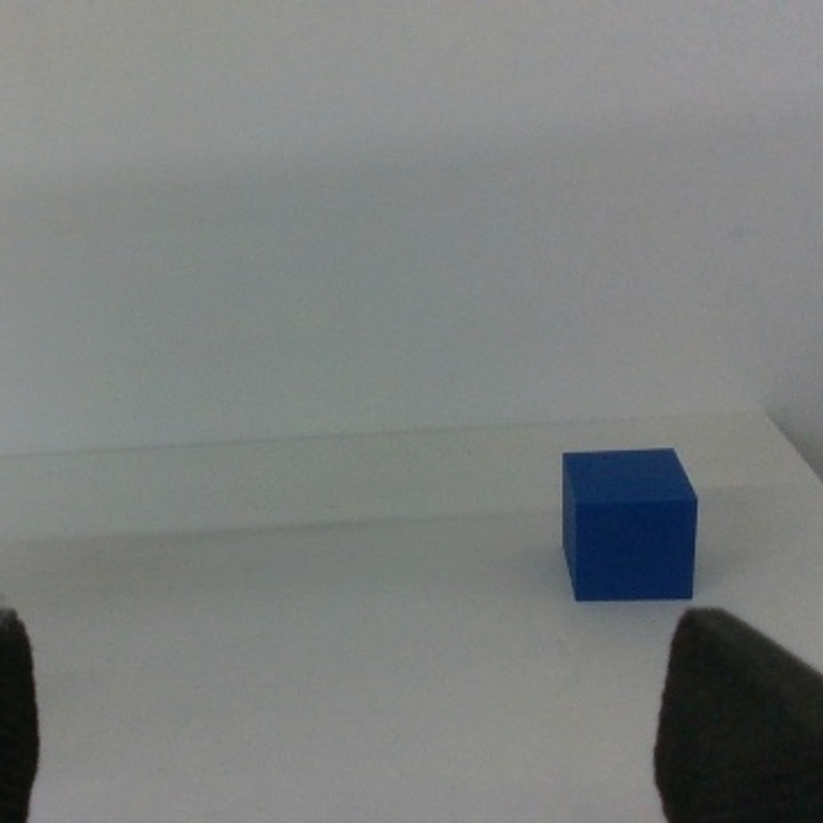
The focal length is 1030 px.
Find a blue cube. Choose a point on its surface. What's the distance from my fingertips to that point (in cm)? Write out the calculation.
Where the fingertips would meet: at (351, 684), depth ≈ 11.9 cm
Blue cube: at (629, 501), depth ≈ 44.0 cm
Forward = object depth - fingertip depth = 44.0 - 11.9 = 32.1 cm
Right of the fingertips ≈ 13.6 cm
Down from the fingertips ≈ 0.8 cm
Total distance = √(forward² + right² + down²) = √(32.1² + 13.6² + 0.8²) = 34.9 cm
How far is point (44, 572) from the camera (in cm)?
53.5
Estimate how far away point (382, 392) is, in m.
0.650
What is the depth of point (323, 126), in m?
0.592
